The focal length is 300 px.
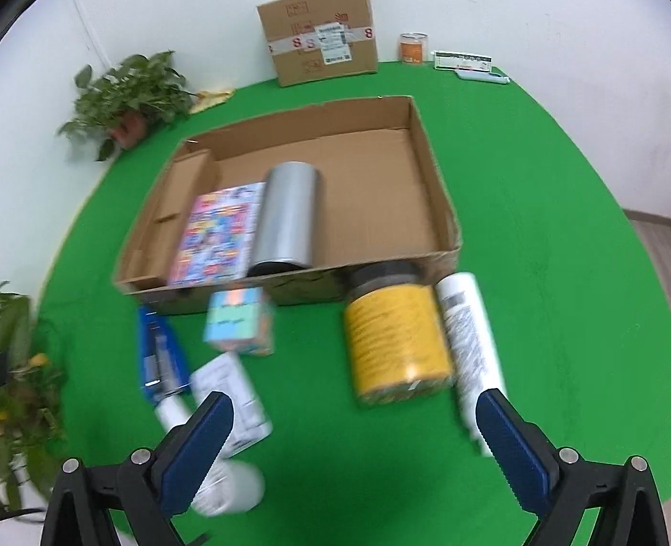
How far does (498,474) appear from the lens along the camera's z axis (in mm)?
209

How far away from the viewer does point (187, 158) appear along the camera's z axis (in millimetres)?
473

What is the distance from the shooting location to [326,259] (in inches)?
14.46

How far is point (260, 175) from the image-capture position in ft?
1.631

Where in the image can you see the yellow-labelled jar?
(396, 338)

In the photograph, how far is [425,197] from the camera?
40.0 cm

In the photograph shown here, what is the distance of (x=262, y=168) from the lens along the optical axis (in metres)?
0.506

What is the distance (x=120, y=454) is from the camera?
0.286 meters

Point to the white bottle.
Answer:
[470,345]

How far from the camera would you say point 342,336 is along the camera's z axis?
0.325m
